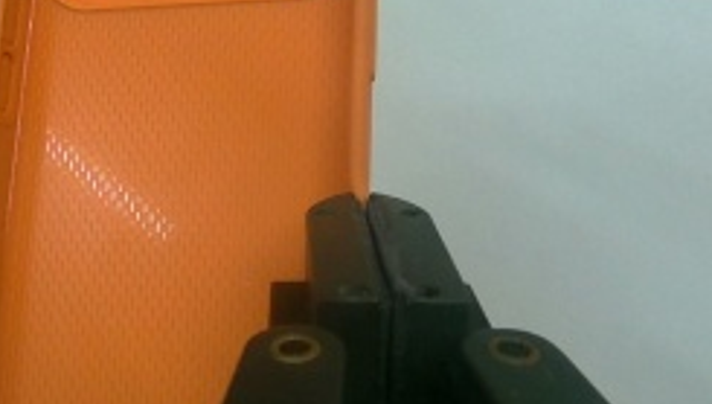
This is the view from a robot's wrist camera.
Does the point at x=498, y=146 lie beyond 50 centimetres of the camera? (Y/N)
N.
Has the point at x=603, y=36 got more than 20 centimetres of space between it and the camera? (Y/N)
Y.
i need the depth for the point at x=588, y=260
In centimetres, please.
Roughly 24.8 centimetres.
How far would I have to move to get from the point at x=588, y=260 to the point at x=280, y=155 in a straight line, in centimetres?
Roughly 17.7 centimetres.
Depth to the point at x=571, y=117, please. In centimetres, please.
Roughly 28.7 centimetres.
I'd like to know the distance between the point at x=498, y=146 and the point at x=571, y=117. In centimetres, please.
Roughly 3.7 centimetres.
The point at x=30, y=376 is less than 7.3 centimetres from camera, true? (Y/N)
N.
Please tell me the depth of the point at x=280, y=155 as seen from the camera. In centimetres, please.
Roughly 10.6 centimetres.
